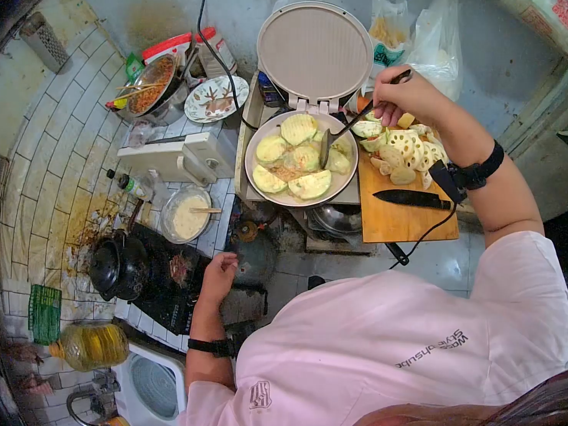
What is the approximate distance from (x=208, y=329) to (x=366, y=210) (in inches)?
17.34

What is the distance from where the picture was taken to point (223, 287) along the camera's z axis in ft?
1.552

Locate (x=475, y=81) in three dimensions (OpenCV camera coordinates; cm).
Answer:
(60.8, -44.5, 48.7)

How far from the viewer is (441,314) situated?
0.722 ft

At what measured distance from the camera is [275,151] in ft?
1.854

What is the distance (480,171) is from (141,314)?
1.102 m

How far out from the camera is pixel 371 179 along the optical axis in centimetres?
54.9

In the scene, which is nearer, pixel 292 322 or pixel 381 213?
pixel 292 322

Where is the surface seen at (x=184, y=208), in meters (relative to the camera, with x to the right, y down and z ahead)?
(-0.358, -0.016, 0.800)

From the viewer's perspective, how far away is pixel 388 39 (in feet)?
1.311

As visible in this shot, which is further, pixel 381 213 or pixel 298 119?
pixel 298 119

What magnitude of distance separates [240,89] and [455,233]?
706 mm

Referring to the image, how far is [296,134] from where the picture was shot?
1.889 feet

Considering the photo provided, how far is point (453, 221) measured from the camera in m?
0.484

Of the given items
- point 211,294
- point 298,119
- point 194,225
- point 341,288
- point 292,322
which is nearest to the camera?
point 292,322

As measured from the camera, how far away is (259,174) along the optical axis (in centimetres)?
55.8

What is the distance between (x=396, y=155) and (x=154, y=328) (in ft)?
3.263

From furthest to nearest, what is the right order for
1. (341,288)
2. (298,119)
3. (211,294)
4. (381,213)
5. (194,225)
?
(194,225)
(298,119)
(381,213)
(211,294)
(341,288)

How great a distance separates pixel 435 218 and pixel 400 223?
0.101 m

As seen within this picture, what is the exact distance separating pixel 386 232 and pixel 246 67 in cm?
68.4

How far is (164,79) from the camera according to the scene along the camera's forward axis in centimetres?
59.3

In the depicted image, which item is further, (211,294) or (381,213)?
(381,213)

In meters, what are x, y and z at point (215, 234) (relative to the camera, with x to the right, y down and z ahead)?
(-0.240, 0.073, 0.795)
